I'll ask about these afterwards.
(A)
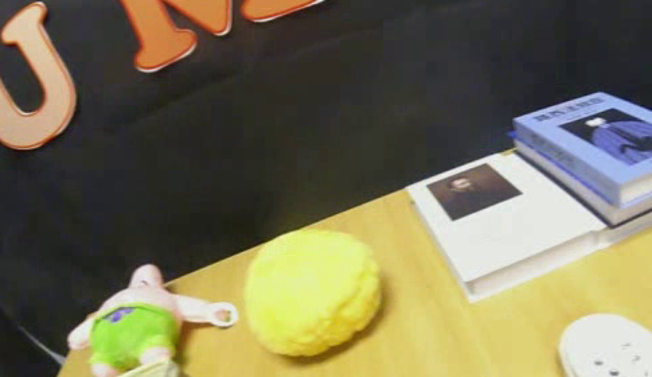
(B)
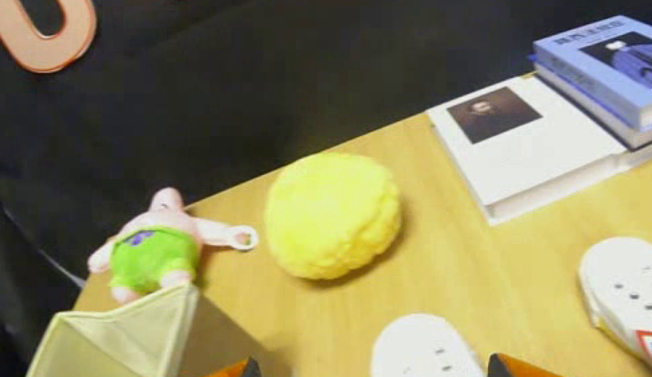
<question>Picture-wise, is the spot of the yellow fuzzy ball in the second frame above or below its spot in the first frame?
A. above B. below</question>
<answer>A</answer>
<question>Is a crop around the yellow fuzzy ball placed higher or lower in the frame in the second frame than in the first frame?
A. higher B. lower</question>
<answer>A</answer>
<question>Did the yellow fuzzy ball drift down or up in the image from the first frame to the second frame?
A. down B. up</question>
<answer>B</answer>
